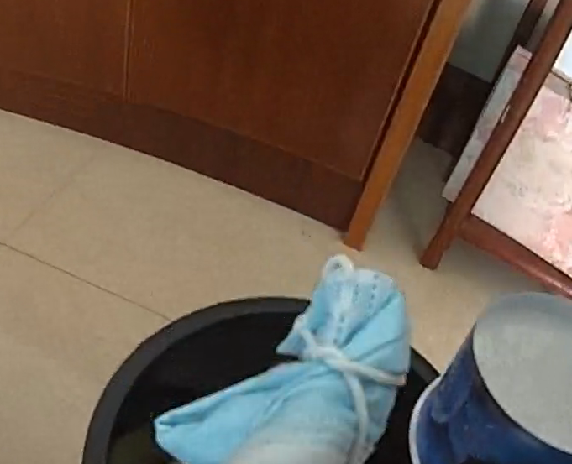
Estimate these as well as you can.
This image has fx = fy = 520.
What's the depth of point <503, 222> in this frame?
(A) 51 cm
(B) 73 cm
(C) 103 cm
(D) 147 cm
B
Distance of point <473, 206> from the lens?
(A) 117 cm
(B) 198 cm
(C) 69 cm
C
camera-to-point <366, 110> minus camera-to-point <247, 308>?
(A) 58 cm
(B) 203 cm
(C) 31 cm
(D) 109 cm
C
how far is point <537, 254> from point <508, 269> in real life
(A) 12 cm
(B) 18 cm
A
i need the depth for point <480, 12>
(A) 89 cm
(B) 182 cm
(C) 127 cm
A
